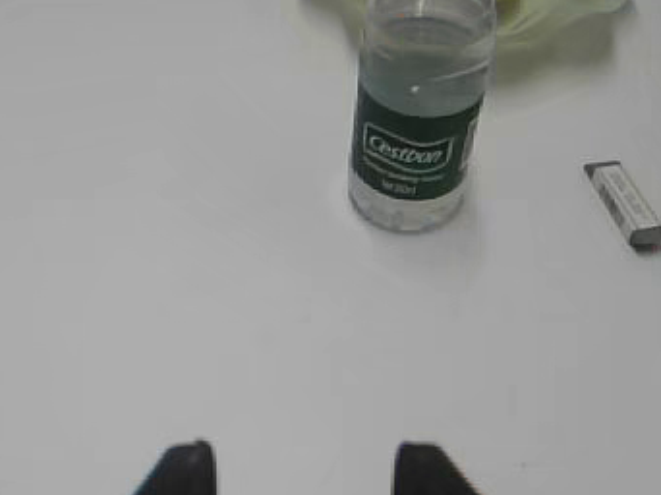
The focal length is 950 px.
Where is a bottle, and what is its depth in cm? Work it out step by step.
Position in the image: (428, 41)
Edges: (363, 35), (491, 55)
Apparent size = sqrt((491 - 363)^2 + (55 - 35)^2) = 130 px
Actual size: about 5.5 cm
Distance = focal length * actual size / apparent size = 950 * 5.5 / 130 = 40.2 cm
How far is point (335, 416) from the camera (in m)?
0.41
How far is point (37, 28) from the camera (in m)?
0.58
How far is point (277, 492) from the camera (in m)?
0.38
